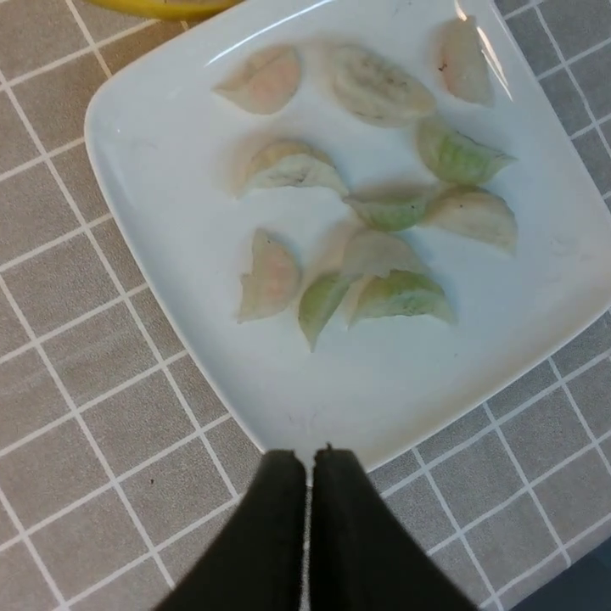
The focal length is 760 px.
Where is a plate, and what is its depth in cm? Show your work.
Location: (395, 374)
Edges: (166, 313), (547, 101)
Apparent size = √((547 − 166)² + (313 − 101)²) = 436 px
Physical size ≈ 23.5 cm
Depth = focal length × physical size ÷ apparent size = 760 × 23.5 ÷ 436 = 41.0 cm
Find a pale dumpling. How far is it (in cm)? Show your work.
Location: (259, 87)
Edges: (238, 106), (297, 54)
Apparent size = √((297 − 238)² + (106 − 54)²) = 79 px
Physical size ≈ 4.1 cm
Depth = focal length × physical size ÷ apparent size = 760 × 4.1 ÷ 79 = 39.4 cm
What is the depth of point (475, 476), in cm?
40.7
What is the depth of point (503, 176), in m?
0.42
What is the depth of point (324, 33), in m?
0.41
